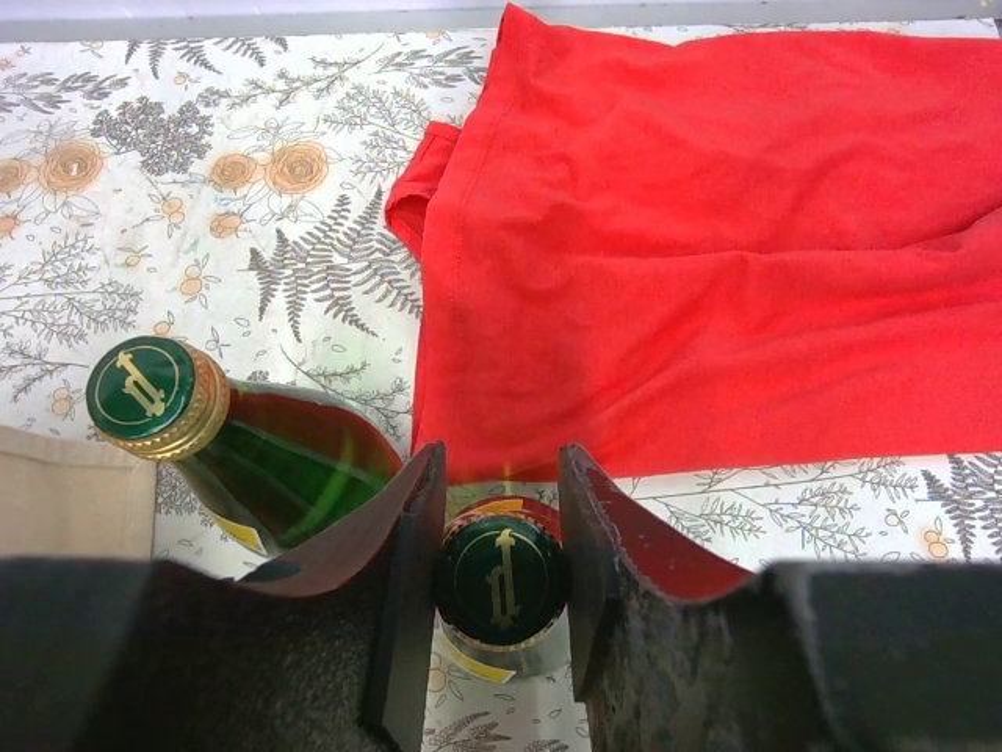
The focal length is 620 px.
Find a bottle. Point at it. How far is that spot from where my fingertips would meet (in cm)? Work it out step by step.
Where the fingertips would meet: at (503, 460), depth ~ 14.9 cm
Bottle: at (503, 575), depth ~ 12.0 cm
Forward = object depth - fingertip depth = 12.0 - 14.9 = -2.9 cm
Right of the fingertips ~ 0.0 cm
Down from the fingertips ~ 1.9 cm
Straight-line distance = sqrt(forward**2 + right**2 + down**2) = sqrt((-2.9)**2 + 0.0**2 + 1.9**2) = 3.5 cm
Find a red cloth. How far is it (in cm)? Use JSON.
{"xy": [708, 251], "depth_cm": 34.2}
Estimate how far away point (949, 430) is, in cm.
31.5
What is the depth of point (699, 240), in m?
0.344
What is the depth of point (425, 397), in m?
0.323
